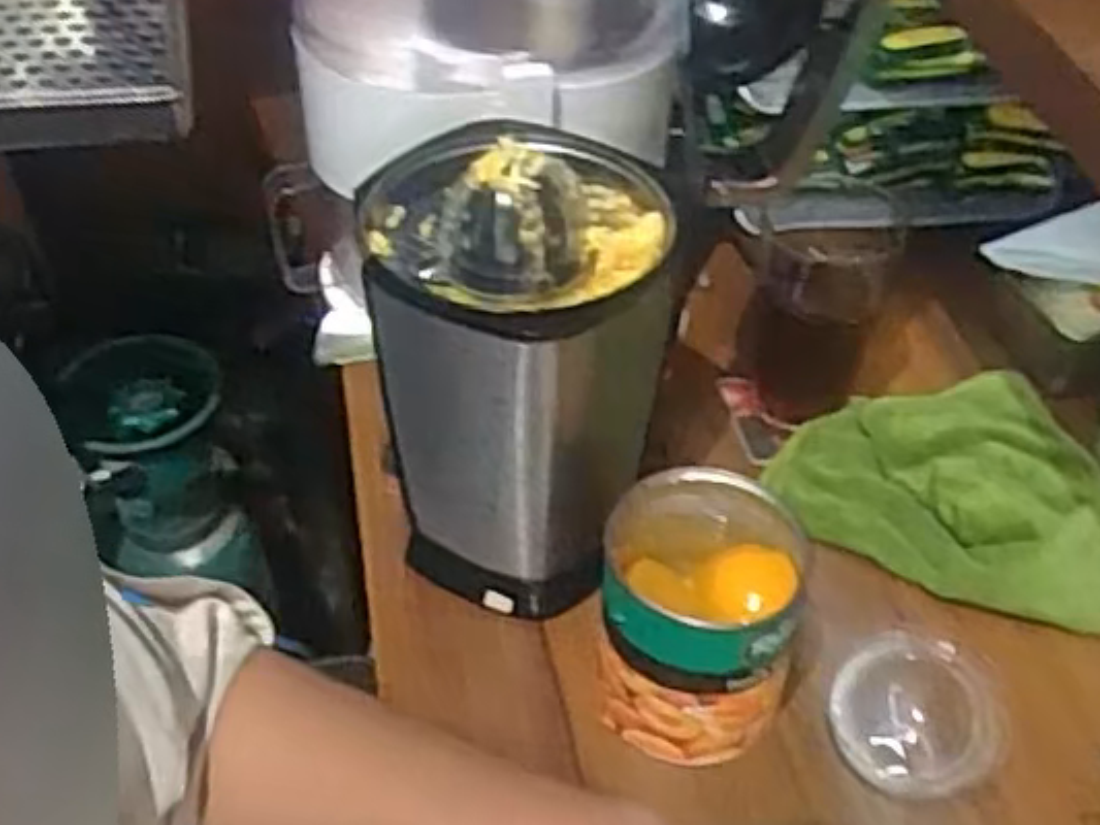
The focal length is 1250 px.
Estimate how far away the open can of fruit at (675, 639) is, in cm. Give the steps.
Edges: (702, 465), (702, 767)
Real size ≈ 15.5 cm
Size in pixels = 767 - 465 = 302 px
Depth = focal length * real size / size in pixels = 1250 * 15.5 / 302 = 64.2 cm
